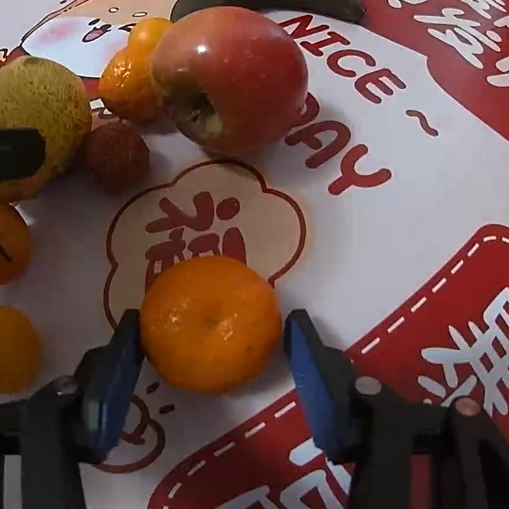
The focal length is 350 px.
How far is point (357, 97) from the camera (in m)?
0.170
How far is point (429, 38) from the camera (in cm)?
18.8
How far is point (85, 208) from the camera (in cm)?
16.1
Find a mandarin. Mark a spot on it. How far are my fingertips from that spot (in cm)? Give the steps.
Where the fingertips would meet: at (217, 322), depth ≈ 12.9 cm
Mandarin: at (208, 313), depth ≈ 10.1 cm
Ahead = object depth − fingertip depth = 10.1 − 12.9 = -2.8 cm
Right of the fingertips ≈ -0.3 cm
Down from the fingertips ≈ -1.1 cm
Distance = √(ahead² + right² + down²) = √((-2.8)² + (-0.3)² + (-1.1)²) = 3.0 cm
